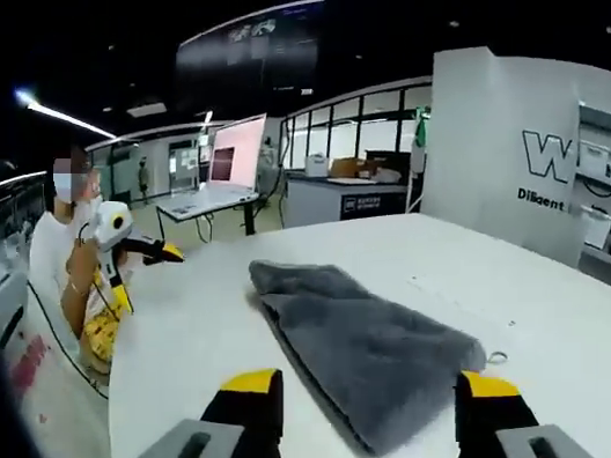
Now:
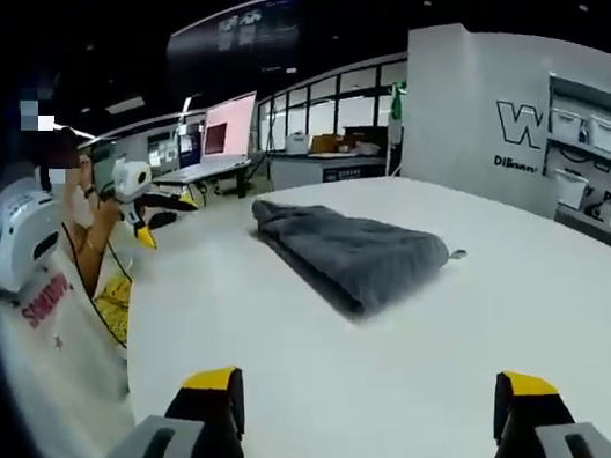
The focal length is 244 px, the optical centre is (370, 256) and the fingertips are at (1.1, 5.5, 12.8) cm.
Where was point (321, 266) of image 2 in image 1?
[325, 388]
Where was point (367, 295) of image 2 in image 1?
[382, 437]
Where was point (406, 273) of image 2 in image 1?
[432, 407]
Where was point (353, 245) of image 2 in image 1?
[367, 354]
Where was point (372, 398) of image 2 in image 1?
out of view
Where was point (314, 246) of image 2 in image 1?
[320, 355]
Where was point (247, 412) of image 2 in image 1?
out of view
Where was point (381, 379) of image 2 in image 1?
out of view
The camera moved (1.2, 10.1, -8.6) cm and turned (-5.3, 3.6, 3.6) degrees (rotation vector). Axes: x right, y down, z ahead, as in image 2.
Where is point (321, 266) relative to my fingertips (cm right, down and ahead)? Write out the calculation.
Same point in image 1: (325, 388)
Lens distortion: too large to triangulate
Depth by eye ≈ 30.8 cm
Right of the camera = (x - centre x) · depth / focal length = (321 - 370) · 30.8 / 244 = -6.2 cm
Down from the camera = (y - centre y) · depth / focal length = (266 - 256) · 30.8 / 244 = 1.3 cm
Offset = (right, down, depth) - fingertips = (-6.2, 1.3, 30.8) - (1.1, 5.5, 12.8) = (-7.3, -4.2, 18.0) cm
Would the fingertips close on that exact spot? no
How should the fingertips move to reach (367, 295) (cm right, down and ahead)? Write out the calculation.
Same point in image 1: (382, 437)
Lens distortion: too large to triangulate
Depth by eye ≈ 26.5 cm
Right of the camera = (x - centre x) · depth / focal length = (367 - 370) · 26.5 / 244 = -0.3 cm
Down from the camera = (y - centre y) · depth / focal length = (295 - 256) · 26.5 / 244 = 4.2 cm
Offset = (right, down, depth) - fingertips = (-0.3, 4.2, 26.5) - (1.1, 5.5, 12.8) = (-1.4, -1.3, 13.7) cm
Would the fingertips close on that exact spot? no
